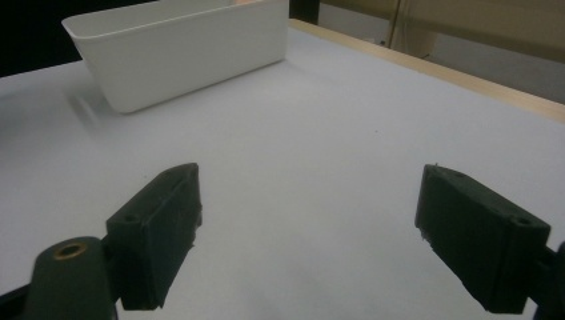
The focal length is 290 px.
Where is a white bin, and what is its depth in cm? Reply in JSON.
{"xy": [163, 47], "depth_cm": 32.9}
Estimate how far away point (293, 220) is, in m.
0.23
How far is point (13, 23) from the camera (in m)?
0.46
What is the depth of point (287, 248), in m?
0.21
